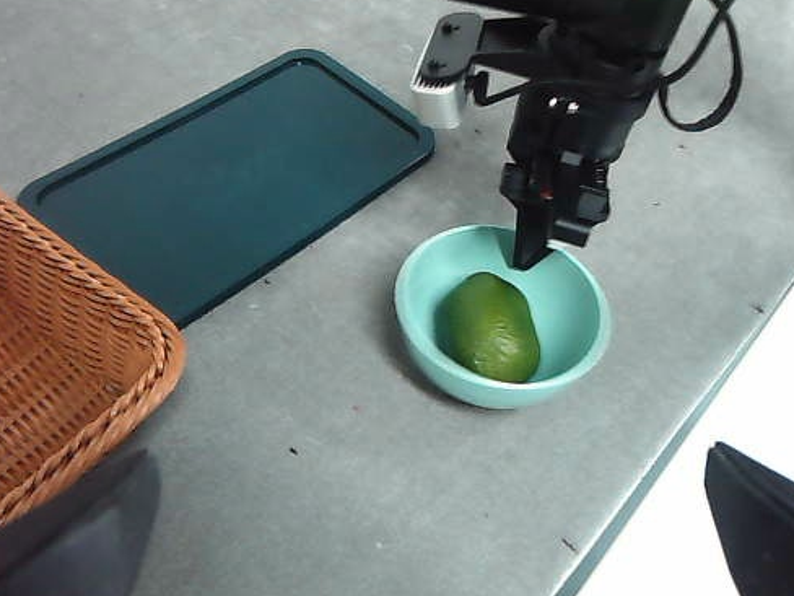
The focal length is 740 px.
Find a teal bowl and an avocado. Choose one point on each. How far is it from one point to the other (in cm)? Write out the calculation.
Teal bowl: pixel (431, 357), depth ≈ 40.8 cm
Avocado: pixel (492, 326), depth ≈ 42.3 cm
Difference across the image ≈ 3.8 cm
Depth difference = 42.3 - 40.8 = 1.5 cm
Distance = sqrt(difference across the image^2 + depth difference^2) = sqrt(3.8^2 + 1.5^2) = 4.1 cm
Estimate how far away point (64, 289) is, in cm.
40.7
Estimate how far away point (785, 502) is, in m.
0.10
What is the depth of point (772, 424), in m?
0.45
